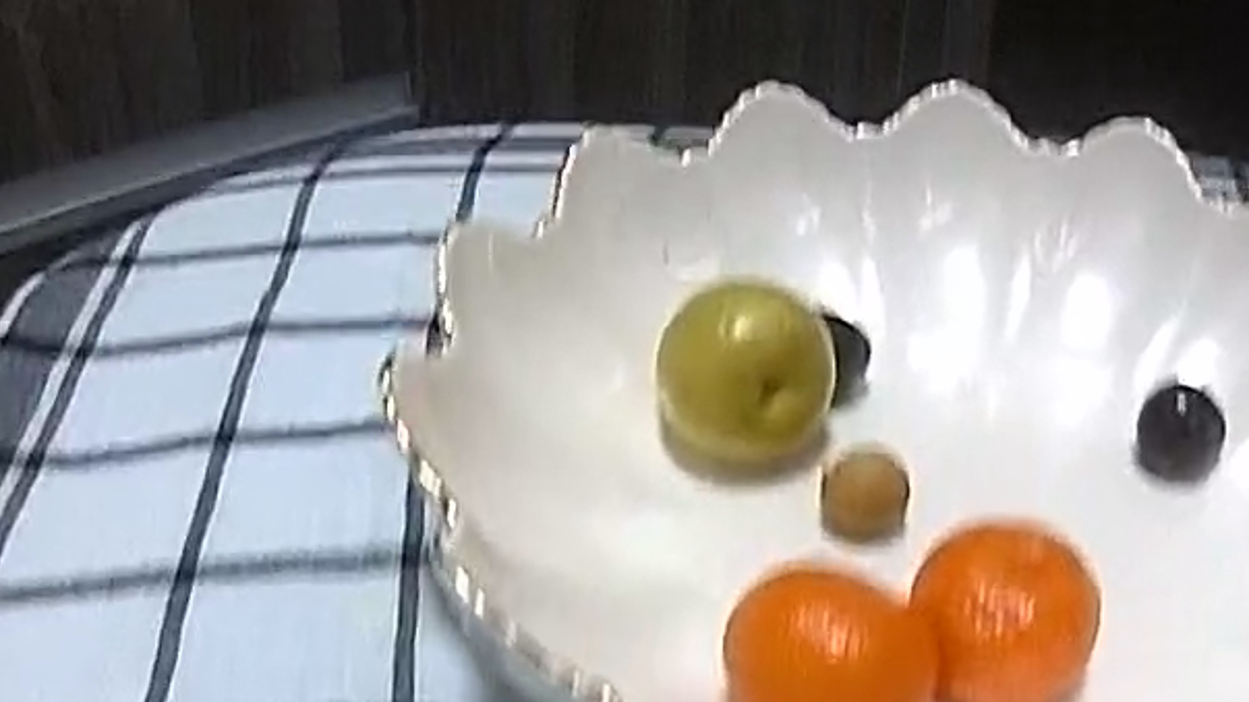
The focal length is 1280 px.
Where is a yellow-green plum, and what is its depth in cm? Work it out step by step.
Location: (746, 371)
Endpoints: (655, 381), (837, 381)
Span in the image = 837 - 655 = 182 px
Physical span ≈ 4.8 cm
Distance = focal length · physical span / span in the image = 1280 · 4.8 / 182 = 33.8 cm
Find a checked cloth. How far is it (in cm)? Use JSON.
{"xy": [152, 671], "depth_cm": 29.7}
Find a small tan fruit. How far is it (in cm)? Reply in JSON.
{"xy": [866, 495], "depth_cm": 32.0}
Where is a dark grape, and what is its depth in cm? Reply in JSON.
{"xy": [850, 351], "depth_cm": 36.2}
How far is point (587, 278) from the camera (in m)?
0.35
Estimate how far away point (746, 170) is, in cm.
38.4
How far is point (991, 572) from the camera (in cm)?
27.3
